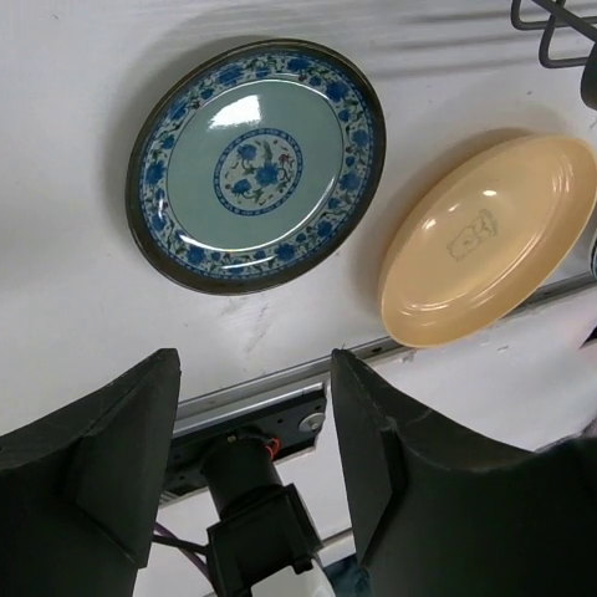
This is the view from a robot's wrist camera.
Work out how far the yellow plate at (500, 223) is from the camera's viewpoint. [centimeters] 39.4 centimetres
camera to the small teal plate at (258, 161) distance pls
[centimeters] 26.8 centimetres
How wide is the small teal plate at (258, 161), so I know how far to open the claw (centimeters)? 14.7 centimetres
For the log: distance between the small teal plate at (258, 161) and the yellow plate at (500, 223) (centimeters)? 23.1 centimetres
